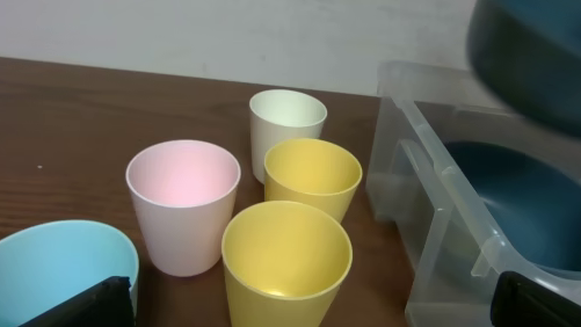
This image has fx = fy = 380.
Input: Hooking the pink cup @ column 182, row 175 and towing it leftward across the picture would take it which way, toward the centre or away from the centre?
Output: away from the centre
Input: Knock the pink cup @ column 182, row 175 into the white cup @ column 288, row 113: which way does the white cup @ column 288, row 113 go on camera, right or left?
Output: right
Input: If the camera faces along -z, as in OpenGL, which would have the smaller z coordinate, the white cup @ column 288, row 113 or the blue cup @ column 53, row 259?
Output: the white cup
